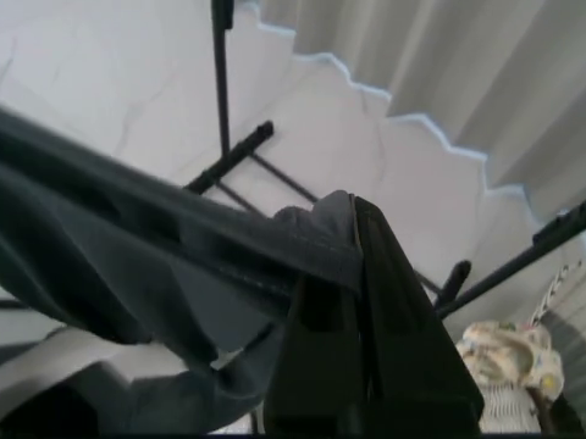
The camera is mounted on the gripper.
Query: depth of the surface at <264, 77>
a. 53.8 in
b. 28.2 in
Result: a. 53.8 in
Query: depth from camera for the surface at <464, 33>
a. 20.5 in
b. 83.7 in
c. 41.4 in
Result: c. 41.4 in
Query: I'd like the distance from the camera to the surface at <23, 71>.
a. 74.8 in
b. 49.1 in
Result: b. 49.1 in
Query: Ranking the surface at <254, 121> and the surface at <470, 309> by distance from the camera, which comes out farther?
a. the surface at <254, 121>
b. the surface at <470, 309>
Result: a. the surface at <254, 121>
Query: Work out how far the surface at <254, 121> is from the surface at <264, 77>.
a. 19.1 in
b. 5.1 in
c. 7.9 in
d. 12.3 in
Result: c. 7.9 in
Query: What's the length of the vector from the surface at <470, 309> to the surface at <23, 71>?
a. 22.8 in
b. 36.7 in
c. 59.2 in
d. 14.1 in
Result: c. 59.2 in
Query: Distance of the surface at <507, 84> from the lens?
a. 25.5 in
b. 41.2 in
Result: b. 41.2 in
